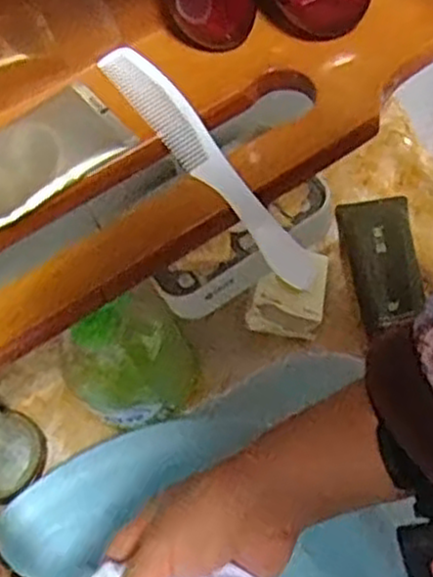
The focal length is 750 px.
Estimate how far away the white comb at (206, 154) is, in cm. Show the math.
Edge pixels: (115, 50), (312, 286)
True span ≈ 15.6 cm
Span in the image = sqrt((312 - 115)^2 + (286 - 50)^2) = 307 px
Distance = focal length * true span / span in the image = 750 * 15.6 / 307 = 38.1 cm
